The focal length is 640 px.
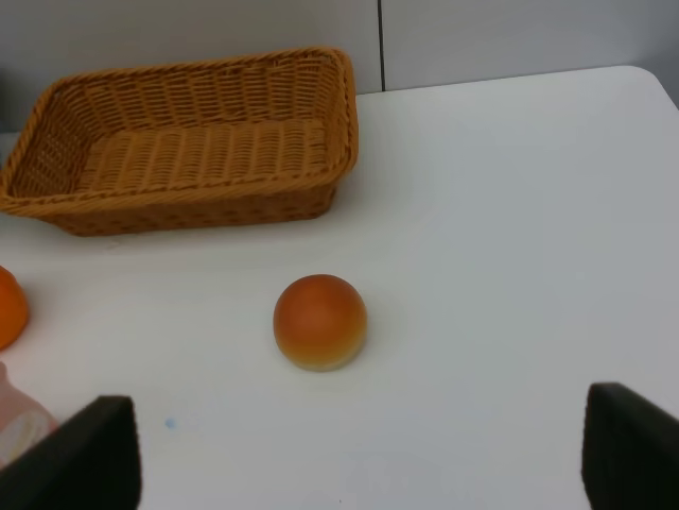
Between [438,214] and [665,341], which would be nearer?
[665,341]

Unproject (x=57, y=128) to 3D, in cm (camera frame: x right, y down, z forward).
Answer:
(-26.0, -12.3, 60.2)

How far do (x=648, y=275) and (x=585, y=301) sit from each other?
52 mm

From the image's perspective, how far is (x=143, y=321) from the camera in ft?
1.603

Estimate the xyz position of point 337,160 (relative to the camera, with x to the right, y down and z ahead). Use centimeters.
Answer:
(0.0, -7.6, 48.8)

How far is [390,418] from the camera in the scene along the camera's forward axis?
16.08 inches

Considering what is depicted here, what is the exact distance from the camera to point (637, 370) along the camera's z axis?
1.350 ft

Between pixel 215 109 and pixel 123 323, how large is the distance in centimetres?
24.7

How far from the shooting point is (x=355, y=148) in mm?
496

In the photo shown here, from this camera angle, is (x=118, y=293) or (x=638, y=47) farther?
(x=638, y=47)

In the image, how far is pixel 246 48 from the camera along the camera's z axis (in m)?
0.617

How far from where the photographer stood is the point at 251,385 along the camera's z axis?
0.438 m

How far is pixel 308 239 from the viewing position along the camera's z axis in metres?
0.529

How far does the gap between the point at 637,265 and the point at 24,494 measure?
1.521 feet

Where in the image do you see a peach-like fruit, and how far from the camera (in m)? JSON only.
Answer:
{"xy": [319, 322], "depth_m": 0.416}

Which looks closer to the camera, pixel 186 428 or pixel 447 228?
pixel 186 428

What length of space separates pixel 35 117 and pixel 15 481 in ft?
1.854

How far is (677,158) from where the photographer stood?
1.776 feet
